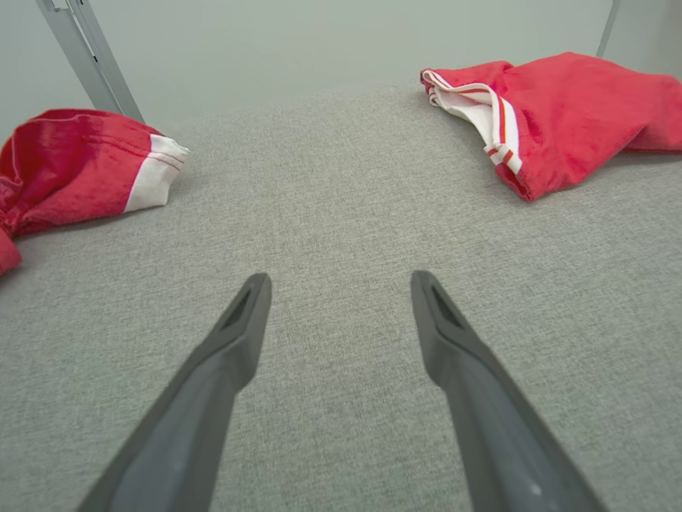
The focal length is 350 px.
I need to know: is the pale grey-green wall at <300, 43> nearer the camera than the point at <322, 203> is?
Nope.
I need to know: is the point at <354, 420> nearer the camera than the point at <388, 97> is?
Yep.
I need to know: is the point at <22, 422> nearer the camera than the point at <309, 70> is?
Yep.
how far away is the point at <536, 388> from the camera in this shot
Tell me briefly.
That's 5.8 in.
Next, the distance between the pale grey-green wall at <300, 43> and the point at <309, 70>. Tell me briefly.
The distance is about 1.9 in.
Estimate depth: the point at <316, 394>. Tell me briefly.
It's 5.9 in away.
